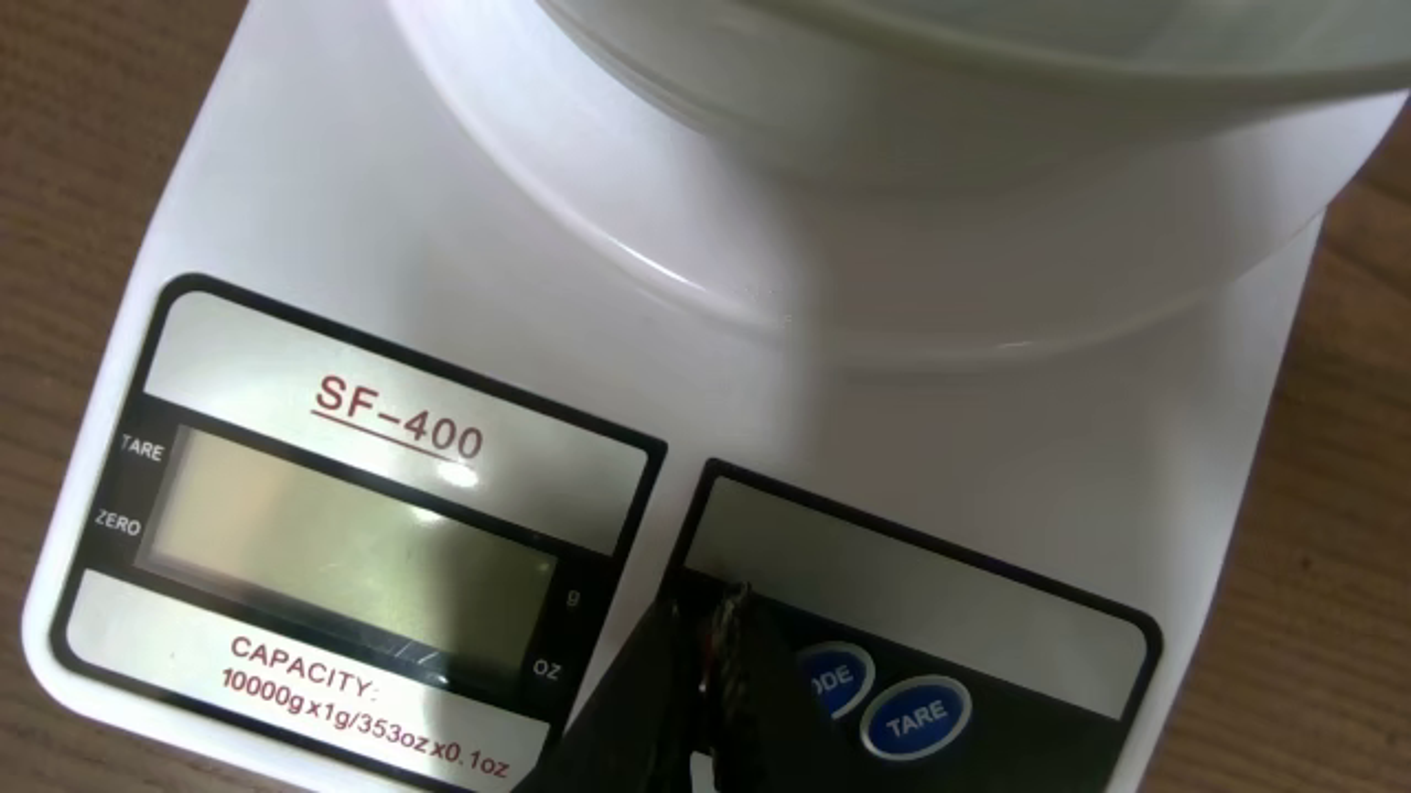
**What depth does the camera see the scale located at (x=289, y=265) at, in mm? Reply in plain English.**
Measured from the camera, the scale located at (x=289, y=265) is 92 mm away.

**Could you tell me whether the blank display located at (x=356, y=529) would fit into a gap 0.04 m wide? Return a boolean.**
True

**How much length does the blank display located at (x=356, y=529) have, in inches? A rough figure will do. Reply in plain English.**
The longest side of the blank display located at (x=356, y=529) is approximately 2 in.

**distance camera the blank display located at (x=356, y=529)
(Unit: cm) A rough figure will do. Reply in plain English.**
The camera sees the blank display located at (x=356, y=529) at a depth of 9 cm.

